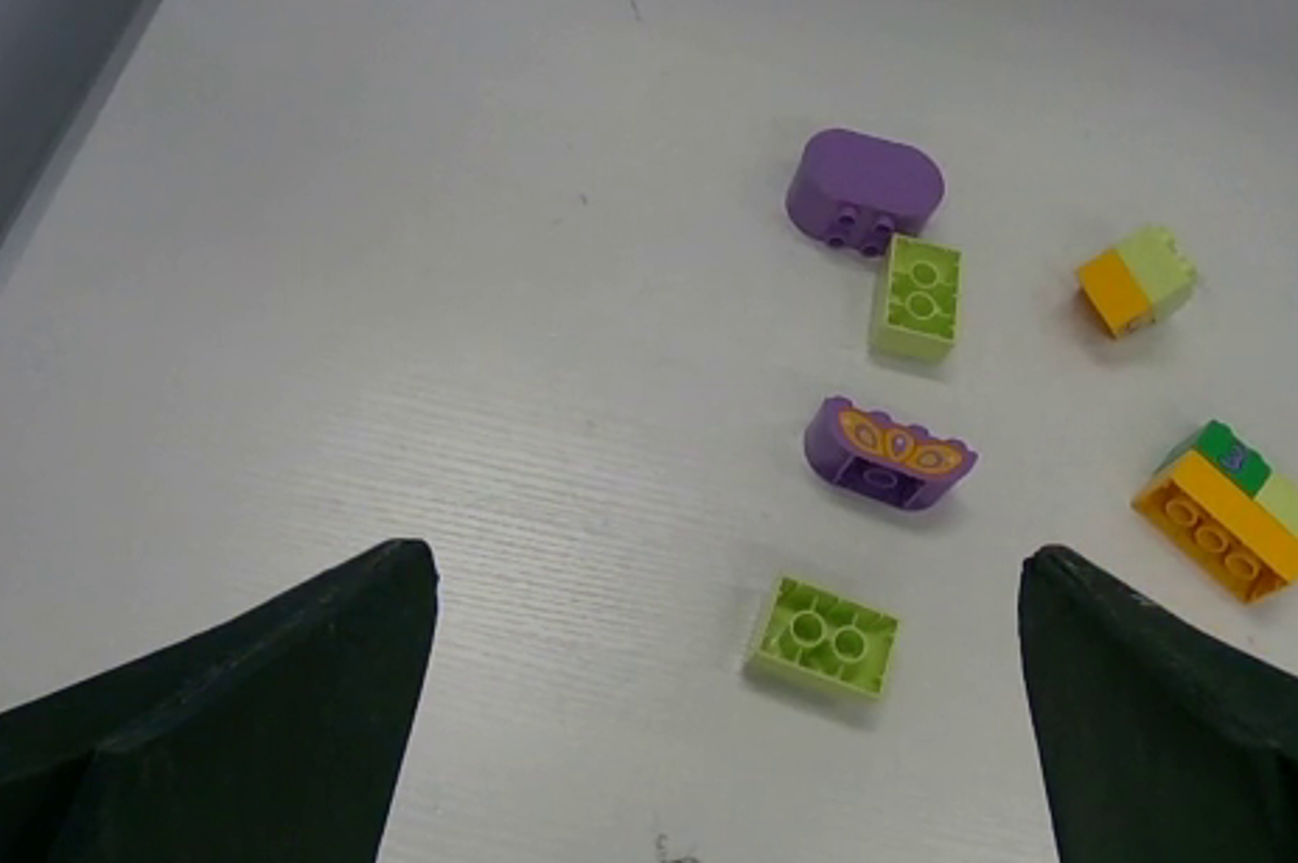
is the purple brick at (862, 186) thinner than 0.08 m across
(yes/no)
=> yes
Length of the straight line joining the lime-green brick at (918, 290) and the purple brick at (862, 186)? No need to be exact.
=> ~0.05 m
